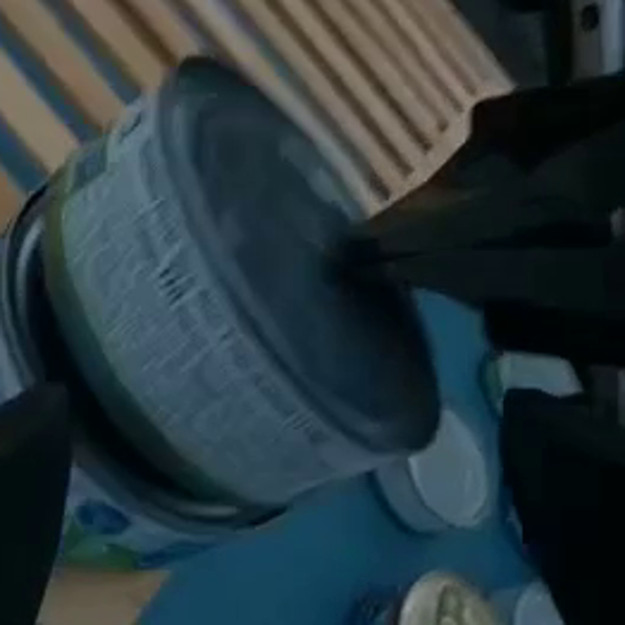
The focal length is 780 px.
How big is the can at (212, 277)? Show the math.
Physical size ≈ 7.3 cm
Opposite edges: (125, 116), (324, 482)
Apparent size = sqrt((324 - 125)^2 + (482 - 116)^2) = 417 px
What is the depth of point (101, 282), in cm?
12.9
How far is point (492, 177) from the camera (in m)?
0.176
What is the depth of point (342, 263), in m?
0.154
